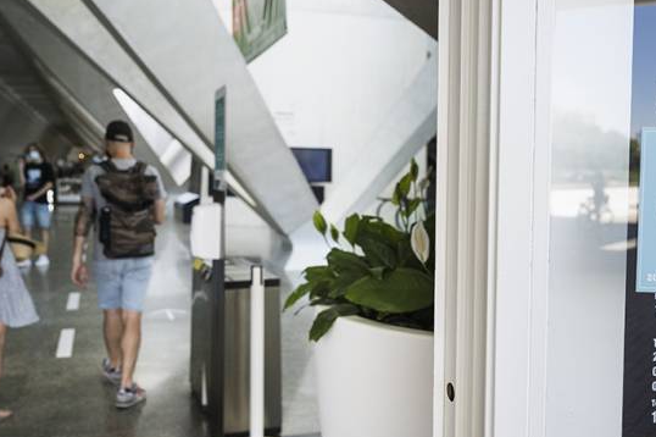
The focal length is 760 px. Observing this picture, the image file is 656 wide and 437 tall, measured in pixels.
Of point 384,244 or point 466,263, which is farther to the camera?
point 384,244

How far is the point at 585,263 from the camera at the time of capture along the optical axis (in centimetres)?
172

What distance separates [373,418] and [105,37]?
6.97m

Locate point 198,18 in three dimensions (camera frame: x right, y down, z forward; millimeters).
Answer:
(-1177, -1817, 7123)

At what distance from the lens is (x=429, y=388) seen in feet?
8.03

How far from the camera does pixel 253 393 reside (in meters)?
4.07

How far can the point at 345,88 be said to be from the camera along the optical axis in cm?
1872

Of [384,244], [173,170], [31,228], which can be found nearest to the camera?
[384,244]

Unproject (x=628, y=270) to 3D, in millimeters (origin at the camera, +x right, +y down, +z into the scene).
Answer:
(708, 121, 1727)

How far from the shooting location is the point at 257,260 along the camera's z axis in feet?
15.0

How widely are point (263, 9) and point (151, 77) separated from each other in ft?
5.03

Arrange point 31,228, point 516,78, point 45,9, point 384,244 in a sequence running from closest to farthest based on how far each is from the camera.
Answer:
point 516,78 < point 384,244 < point 45,9 < point 31,228

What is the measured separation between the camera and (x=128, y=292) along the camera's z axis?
5013mm

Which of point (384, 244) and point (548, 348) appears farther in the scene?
point (384, 244)

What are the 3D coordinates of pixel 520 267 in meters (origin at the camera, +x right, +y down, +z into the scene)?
(0.43, 0.11, 1.68)

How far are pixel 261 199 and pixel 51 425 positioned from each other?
630cm

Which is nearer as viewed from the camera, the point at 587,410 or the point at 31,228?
the point at 587,410

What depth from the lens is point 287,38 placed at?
60.5 feet

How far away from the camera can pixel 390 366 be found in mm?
2518

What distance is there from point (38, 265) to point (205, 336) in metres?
8.16

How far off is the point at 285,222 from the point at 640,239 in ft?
33.6

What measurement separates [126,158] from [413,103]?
31.2ft

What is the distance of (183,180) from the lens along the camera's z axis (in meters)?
33.8
